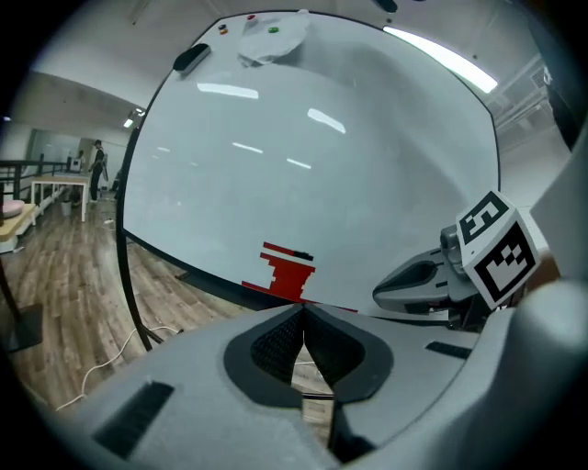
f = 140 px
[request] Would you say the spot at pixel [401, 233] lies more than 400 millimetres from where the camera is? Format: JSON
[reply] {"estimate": false}
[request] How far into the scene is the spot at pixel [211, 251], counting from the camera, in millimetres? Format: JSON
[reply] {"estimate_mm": 253}
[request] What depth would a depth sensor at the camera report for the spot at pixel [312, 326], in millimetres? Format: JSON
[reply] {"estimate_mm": 90}
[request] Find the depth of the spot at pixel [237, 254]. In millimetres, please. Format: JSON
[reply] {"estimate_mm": 252}
